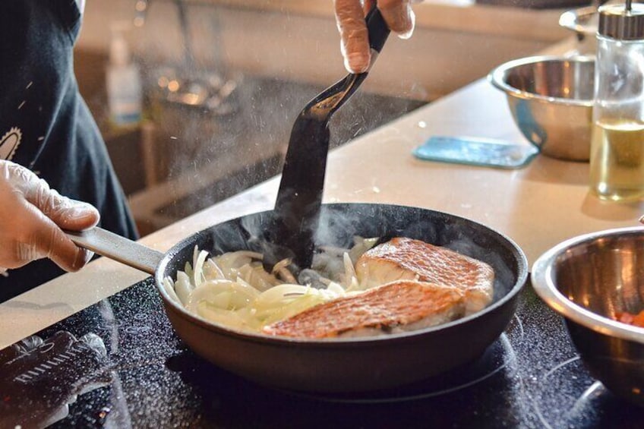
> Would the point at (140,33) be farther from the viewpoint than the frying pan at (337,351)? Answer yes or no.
yes
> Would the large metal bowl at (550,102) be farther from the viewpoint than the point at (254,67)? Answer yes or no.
no
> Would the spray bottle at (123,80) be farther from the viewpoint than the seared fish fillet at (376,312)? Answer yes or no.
yes
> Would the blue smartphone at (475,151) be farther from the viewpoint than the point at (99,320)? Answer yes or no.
yes
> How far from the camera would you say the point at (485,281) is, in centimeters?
108.8cm
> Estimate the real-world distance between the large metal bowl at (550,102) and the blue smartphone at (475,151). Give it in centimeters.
12.7cm
